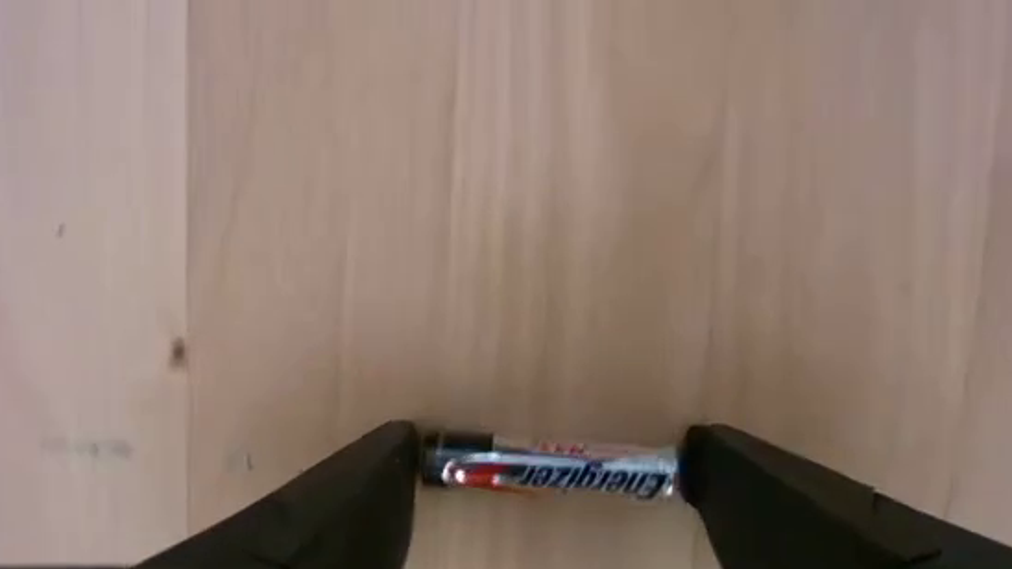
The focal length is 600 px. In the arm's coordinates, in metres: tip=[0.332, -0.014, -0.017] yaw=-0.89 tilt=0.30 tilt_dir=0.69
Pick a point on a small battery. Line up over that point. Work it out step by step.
Small battery: pixel (479, 460)
Going straight down, the gripper lands at: (570, 443)
Gap right in the picture ≈ -0.016 m
Gap up in the picture ≈ 0.001 m
Picture right, in the arm's axes = (cos(yaw), sin(yaw)) = (cos(-0.89), sin(-0.89)) = (0.629, -0.777)
Picture up, in the arm's axes = (-sin(yaw), cos(yaw)) = (0.777, 0.629)
Move = gap right × picture right + gap up × picture up = -0.016 × (0.629, -0.777) + 0.001 × (0.777, 0.629) = (-0.009, 0.013) m
Goal = tip + move = (0.332, -0.014) + (-0.009, 0.013) = (0.323, -0.001) m
Length of the move = √((-0.009)² + 0.013²) = 0.016 m
Lined up before the move (within 0.02 m)? 0.016 < 0.02, so yes
